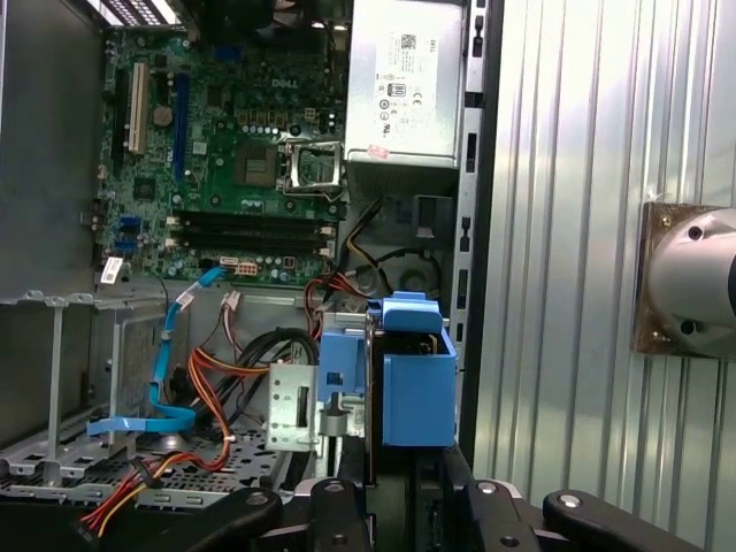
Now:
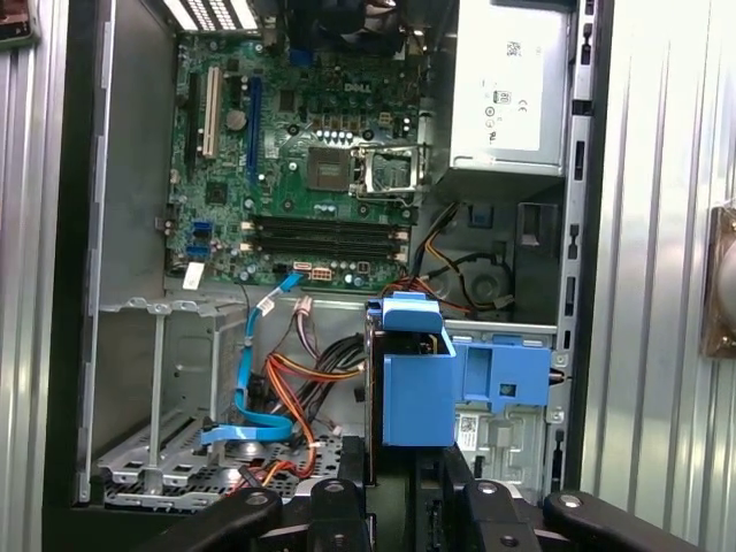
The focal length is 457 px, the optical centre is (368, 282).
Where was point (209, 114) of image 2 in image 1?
[135, 110]
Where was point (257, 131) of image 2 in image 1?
[184, 127]
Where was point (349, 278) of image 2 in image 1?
[274, 273]
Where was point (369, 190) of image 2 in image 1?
[295, 185]
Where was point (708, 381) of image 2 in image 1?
[641, 376]
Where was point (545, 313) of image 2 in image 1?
[447, 306]
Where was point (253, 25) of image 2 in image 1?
[177, 21]
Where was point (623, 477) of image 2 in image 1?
[556, 473]
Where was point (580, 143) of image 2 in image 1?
[471, 135]
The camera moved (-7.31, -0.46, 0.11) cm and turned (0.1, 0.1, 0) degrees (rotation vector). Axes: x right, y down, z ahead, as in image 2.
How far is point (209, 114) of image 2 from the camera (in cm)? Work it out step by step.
In image 1: (135, 110)
Lens distortion: small
With the camera's turn undone = (135, 110) rotated by (-0.1, -0.1, 0) degrees = (134, 111)
Shift in x = 134 - 209 = -75 px
Pixels from centre = 134 - 368 = -234 px
Depth = (focal length * move right - pixels from centre * move ahead) / shift = (457 * (-7.31) - (-234) * 0.11) / (-75) = (-3340.67 - (-25.74)) / (-75) = -3314.93 / (-75) = 44.2 cm
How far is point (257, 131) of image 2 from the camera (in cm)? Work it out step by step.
In image 1: (184, 127)
Lens distortion: small
With the camera's turn undone = (184, 127) rotated by (-0.1, -0.1, 0) degrees = (183, 128)
Shift in x = 183 - 257 = -74 px
Pixels from centre = 183 - 368 = -185 px
Depth = (focal length * move right - pixels from centre * move ahead) / shift = (457 * (-7.31) - (-185) * 0.11) / (-74) = (-3340.67 - (-20.35)) / (-74) = -3320.32 / (-74) = 44.9 cm
